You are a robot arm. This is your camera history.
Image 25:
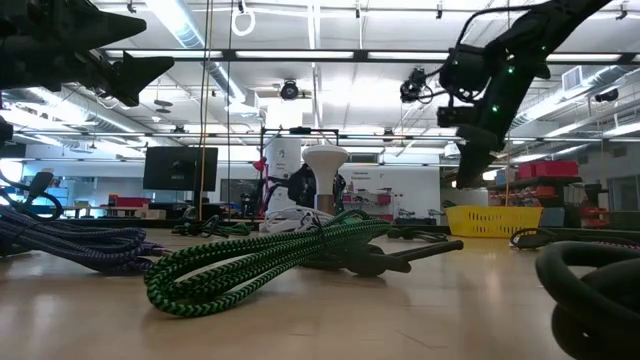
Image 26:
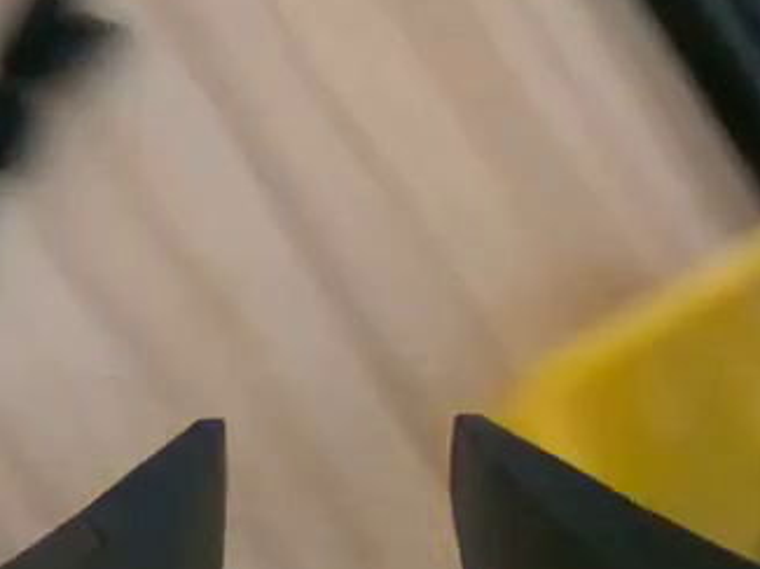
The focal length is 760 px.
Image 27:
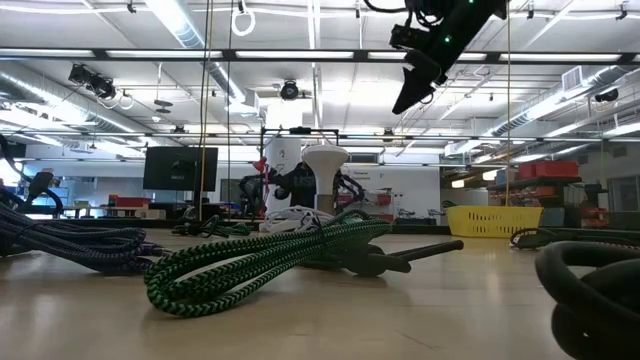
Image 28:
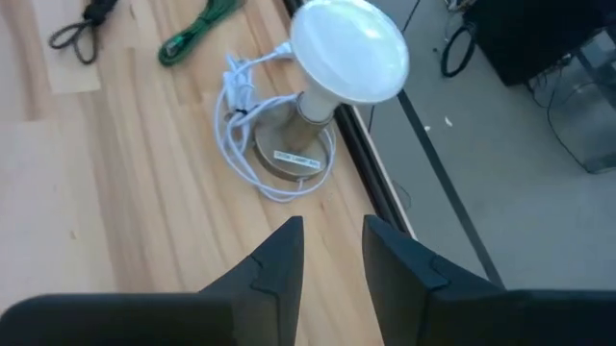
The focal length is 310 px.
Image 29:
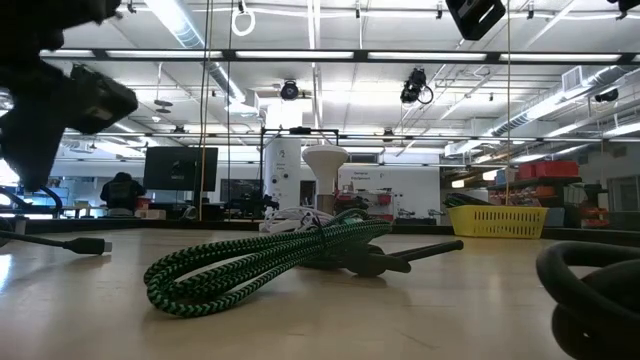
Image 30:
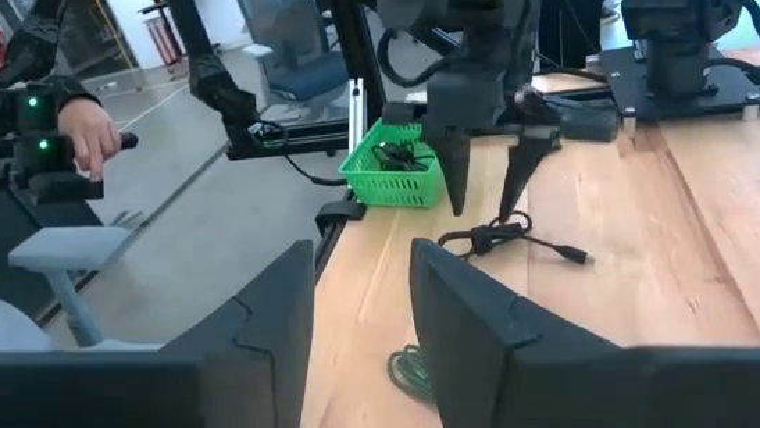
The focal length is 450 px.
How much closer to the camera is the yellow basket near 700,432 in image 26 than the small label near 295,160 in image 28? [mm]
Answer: 136 millimetres
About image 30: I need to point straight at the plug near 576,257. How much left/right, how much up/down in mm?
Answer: 205 millimetres right; 139 millimetres down
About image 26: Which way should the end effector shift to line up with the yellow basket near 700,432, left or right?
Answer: right
